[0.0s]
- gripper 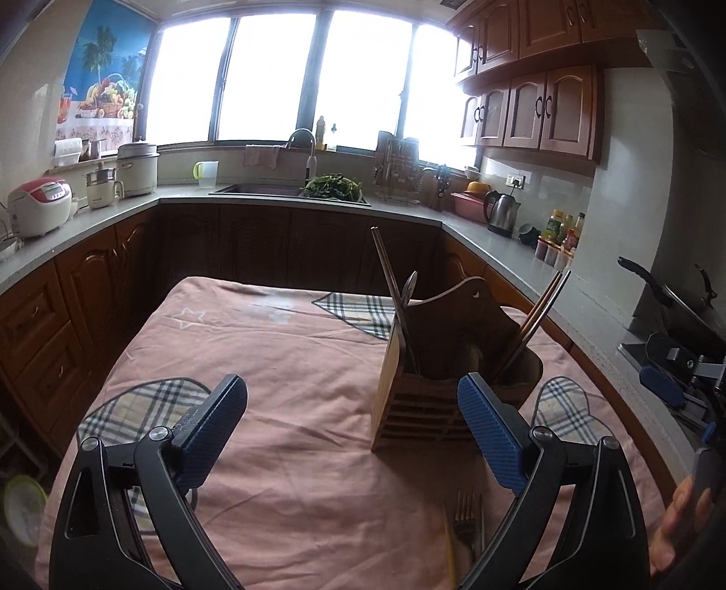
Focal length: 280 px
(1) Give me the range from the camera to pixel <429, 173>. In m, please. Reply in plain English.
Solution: The camera is 1.5 meters from pixel <429, 173>.
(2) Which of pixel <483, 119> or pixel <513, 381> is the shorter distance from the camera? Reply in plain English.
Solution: It looks like pixel <513, 381> is nearer.
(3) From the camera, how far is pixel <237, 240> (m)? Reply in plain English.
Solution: The camera is 1.2 meters from pixel <237, 240>.
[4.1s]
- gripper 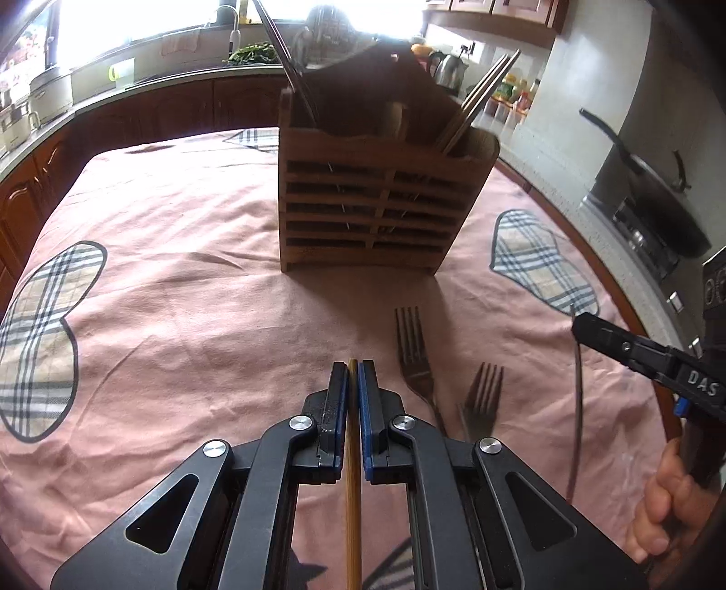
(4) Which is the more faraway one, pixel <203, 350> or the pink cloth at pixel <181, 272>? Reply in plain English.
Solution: The pink cloth at pixel <181, 272> is farther.
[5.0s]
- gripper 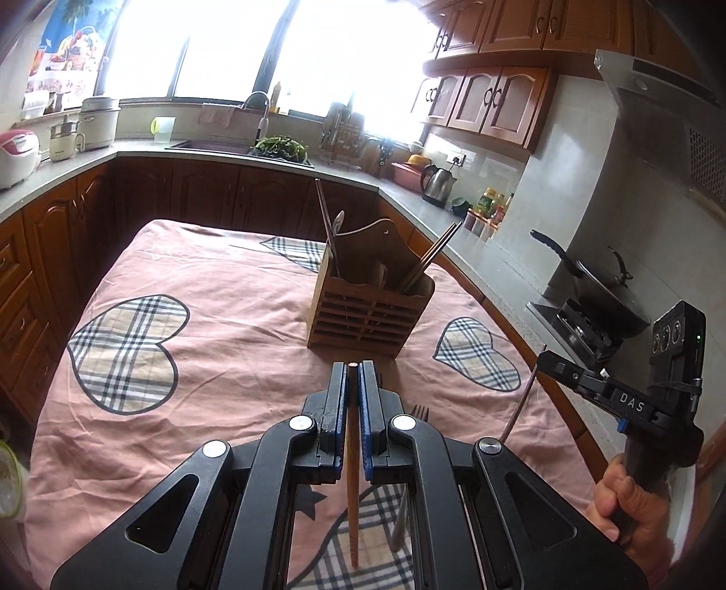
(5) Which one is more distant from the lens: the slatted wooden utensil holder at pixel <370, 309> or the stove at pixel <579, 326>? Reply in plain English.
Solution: Farther: the stove
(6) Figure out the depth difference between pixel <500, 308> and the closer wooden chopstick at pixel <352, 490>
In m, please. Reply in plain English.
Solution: Close to 0.5 meters.
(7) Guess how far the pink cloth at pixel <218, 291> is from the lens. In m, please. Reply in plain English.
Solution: 0.4 meters or so.
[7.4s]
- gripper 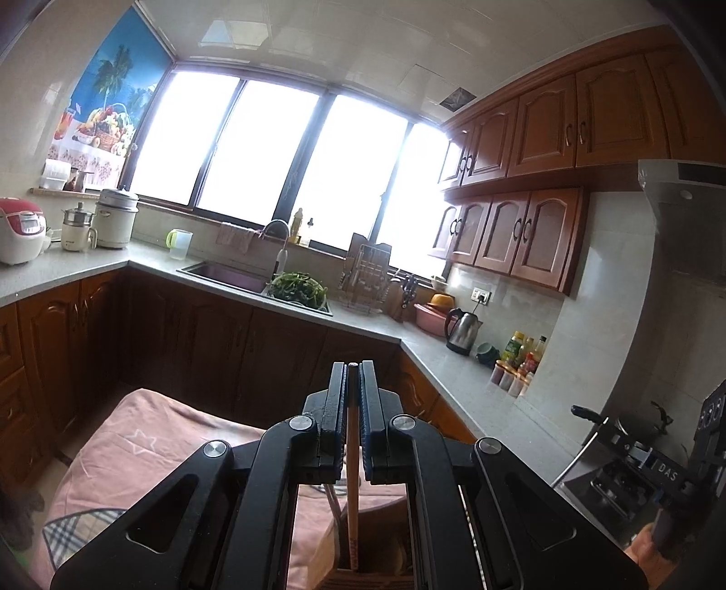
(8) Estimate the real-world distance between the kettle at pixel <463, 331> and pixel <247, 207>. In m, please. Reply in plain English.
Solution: Around 1.6 meters, point to point.
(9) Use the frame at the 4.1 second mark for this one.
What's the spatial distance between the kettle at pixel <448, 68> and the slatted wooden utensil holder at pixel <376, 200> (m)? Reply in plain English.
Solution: About 1.4 meters apart.
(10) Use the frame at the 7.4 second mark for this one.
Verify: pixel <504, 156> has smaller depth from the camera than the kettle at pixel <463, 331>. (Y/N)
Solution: Y
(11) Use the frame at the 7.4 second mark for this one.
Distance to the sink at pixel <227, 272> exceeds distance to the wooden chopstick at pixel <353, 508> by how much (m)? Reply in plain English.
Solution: It's 1.4 meters deeper.
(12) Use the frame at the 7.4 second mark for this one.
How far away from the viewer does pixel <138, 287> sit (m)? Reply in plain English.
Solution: That's 1.1 meters.
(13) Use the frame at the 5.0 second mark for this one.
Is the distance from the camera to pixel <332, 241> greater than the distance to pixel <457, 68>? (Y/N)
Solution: N
